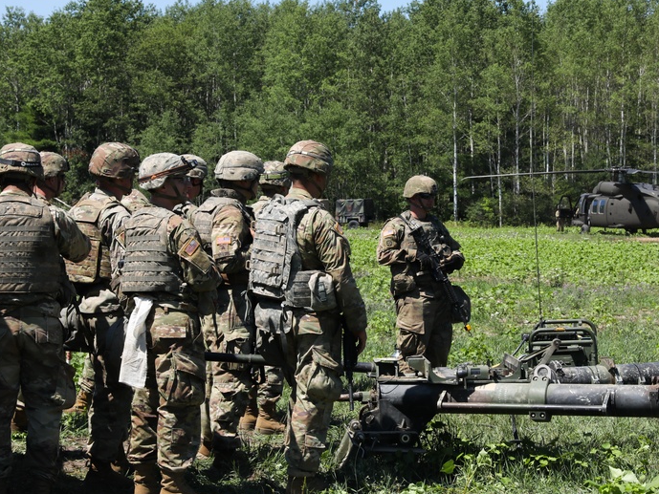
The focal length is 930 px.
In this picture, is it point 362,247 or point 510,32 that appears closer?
point 362,247

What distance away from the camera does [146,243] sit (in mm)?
5691

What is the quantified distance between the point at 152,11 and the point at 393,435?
75862mm

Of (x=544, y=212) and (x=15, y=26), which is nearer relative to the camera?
(x=544, y=212)

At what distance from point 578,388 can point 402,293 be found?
228 centimetres

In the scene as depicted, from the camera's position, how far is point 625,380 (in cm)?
621

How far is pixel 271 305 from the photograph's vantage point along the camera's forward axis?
5816 millimetres

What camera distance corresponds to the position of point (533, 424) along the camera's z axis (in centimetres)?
709

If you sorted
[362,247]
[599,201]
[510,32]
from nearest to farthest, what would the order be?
[362,247], [599,201], [510,32]

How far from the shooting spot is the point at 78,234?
5.78 meters

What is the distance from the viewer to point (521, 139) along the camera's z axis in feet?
161

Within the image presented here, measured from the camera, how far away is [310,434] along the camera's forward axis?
5692 millimetres

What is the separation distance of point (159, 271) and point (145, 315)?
0.89 ft

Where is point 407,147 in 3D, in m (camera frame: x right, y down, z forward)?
(4.29, -5.45, 50.73)

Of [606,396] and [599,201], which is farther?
[599,201]

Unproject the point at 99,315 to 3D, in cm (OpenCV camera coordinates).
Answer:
(-157, 47, 650)

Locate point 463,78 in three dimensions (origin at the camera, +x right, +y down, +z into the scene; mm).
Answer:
(6769, -8521, 46657)

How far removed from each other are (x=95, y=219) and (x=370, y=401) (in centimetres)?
233

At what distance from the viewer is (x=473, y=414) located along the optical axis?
21.0 ft

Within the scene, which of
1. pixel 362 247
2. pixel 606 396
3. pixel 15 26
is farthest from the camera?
pixel 15 26

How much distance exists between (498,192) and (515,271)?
28505 mm

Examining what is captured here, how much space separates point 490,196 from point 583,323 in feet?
142

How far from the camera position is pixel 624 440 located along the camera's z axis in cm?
654
